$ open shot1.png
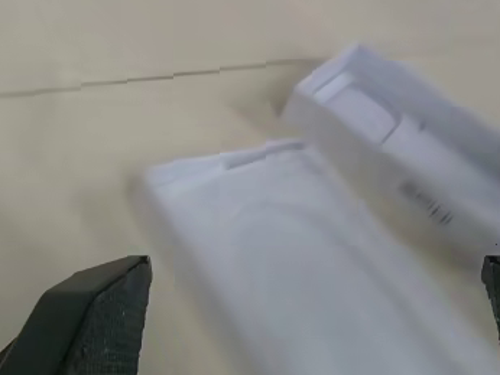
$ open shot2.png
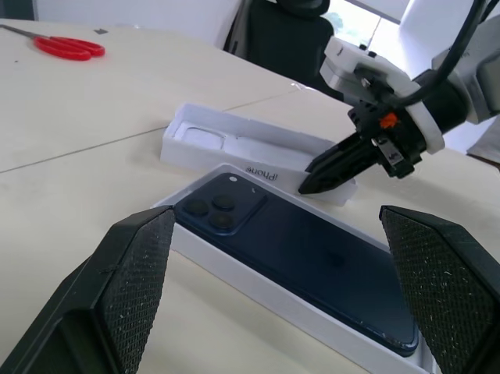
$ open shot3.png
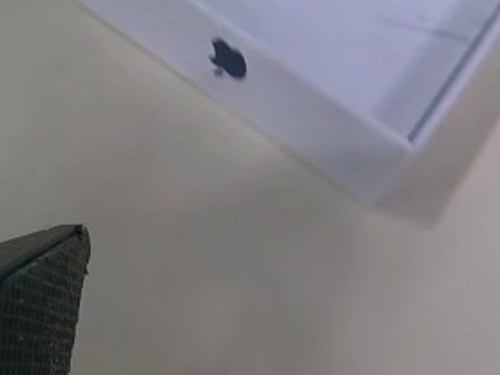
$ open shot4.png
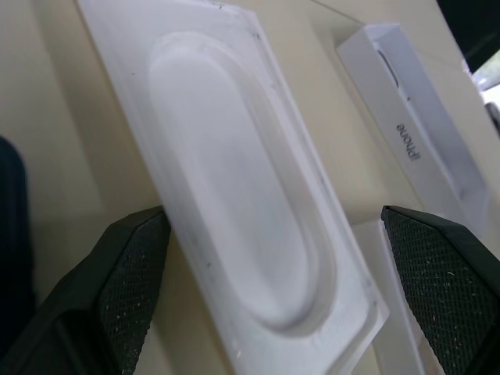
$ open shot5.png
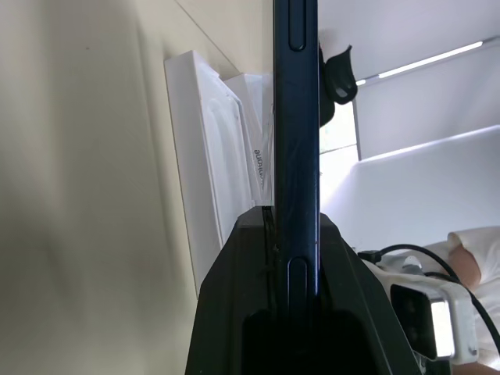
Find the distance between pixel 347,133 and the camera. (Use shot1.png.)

30.1 centimetres

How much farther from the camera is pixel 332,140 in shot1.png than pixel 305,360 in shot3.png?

16.2 centimetres

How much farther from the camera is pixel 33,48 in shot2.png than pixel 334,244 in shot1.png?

15.2 centimetres

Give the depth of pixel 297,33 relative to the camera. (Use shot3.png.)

19.6 centimetres

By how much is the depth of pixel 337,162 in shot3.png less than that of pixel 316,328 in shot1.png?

4.6 centimetres

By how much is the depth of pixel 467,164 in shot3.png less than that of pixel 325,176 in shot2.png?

8.1 centimetres

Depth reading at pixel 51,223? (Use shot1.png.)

20.9 centimetres

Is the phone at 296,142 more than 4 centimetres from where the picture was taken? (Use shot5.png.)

Yes

